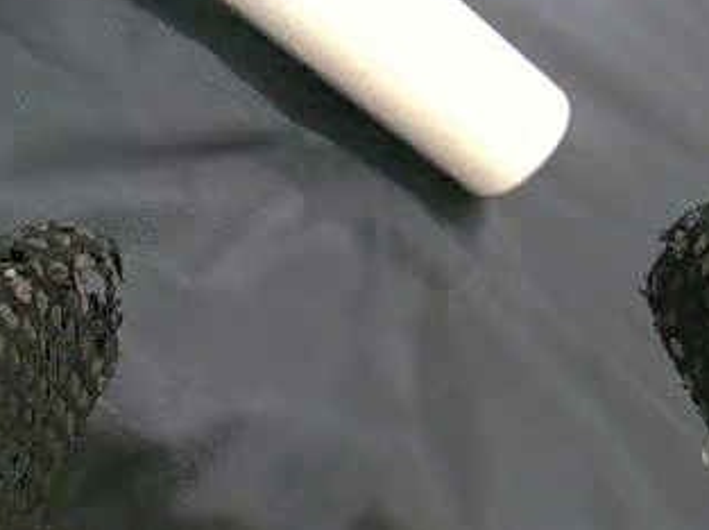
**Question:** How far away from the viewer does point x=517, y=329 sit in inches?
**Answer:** ~8.3 inches

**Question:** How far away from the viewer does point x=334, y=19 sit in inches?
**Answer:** ~6.9 inches

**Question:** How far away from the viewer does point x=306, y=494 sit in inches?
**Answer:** ~6.6 inches

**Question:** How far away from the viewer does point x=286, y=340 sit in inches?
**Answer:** ~7.1 inches

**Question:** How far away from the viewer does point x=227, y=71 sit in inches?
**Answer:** ~7.4 inches

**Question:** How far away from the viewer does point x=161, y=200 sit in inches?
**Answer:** ~6.9 inches

